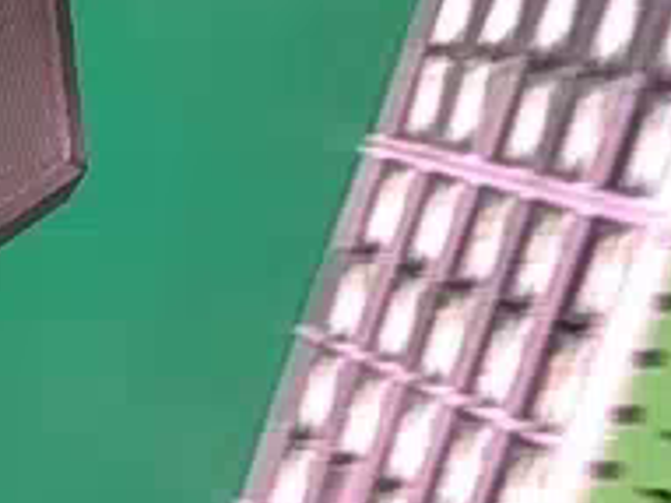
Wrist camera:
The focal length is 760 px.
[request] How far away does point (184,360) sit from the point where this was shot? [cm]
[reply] 52.1 centimetres
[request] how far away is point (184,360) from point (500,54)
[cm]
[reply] 32.5 centimetres
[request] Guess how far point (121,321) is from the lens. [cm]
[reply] 45.7 centimetres
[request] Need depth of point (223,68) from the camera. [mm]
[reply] 462 millimetres
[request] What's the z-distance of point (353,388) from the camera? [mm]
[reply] 610 millimetres
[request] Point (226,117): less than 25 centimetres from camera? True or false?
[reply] False
